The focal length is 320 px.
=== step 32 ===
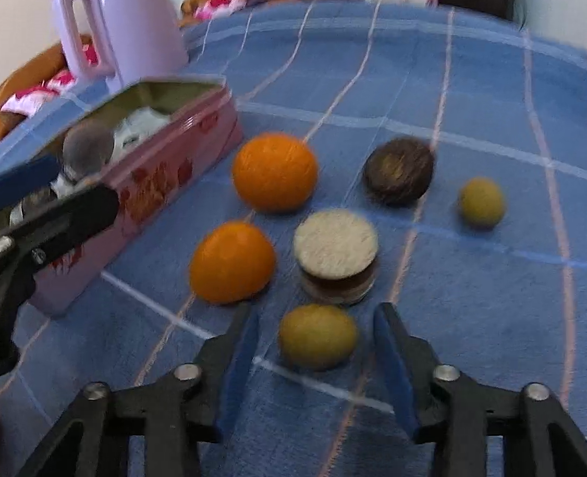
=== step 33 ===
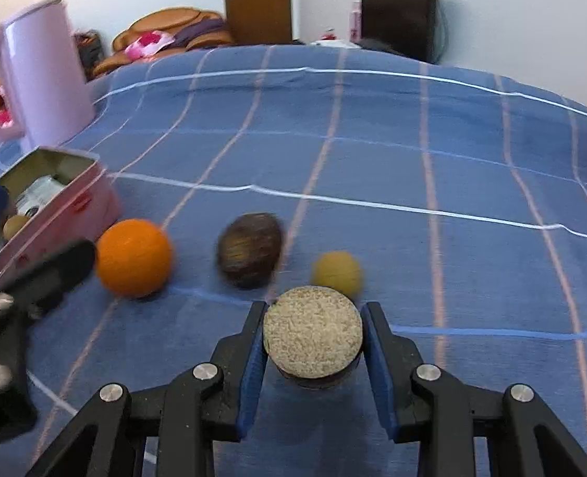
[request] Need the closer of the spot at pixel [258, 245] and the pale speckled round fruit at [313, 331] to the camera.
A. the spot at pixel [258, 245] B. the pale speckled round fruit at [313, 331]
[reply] B. the pale speckled round fruit at [313, 331]
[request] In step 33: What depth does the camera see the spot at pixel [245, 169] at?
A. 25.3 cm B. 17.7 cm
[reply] A. 25.3 cm
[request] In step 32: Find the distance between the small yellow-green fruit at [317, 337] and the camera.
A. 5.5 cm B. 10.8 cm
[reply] B. 10.8 cm
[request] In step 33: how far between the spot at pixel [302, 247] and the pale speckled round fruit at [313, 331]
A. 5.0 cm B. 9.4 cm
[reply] B. 9.4 cm
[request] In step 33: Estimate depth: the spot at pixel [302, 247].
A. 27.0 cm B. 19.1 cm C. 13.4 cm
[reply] B. 19.1 cm
